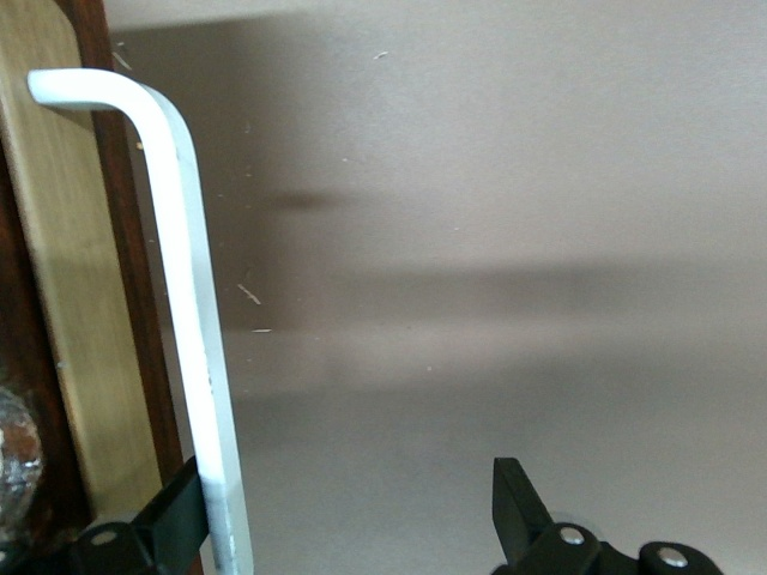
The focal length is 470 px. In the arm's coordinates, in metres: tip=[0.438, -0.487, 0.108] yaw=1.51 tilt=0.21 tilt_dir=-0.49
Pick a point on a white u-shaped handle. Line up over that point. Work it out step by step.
White u-shaped handle: pixel (80, 89)
Where the gripper would land: (386, 344)
Gap right in the image ~ -0.063 m
Gap up in the image ~ 0.124 m
Image right, in the arm's axes = (cos(yaw), sin(yaw)) = (cos(1.51), sin(1.51)) = (0.061, 0.998)
Image up, in the arm's axes = (-sin(yaw), cos(yaw)) = (-0.998, 0.061)
Move = gap right * image right + gap up * image up = -0.063 * (0.061, 0.998) + 0.124 * (-0.998, 0.061) = (-0.128, -0.055) m
Goal = tip + move = (0.438, -0.487) + (-0.128, -0.055) = (0.310, -0.542) m
Distance to move = sqrt((-0.128)**2 + (-0.055)**2) = 0.139 m
Already lined up (within 0.02 m)? 0.139 >= 0.02, so no
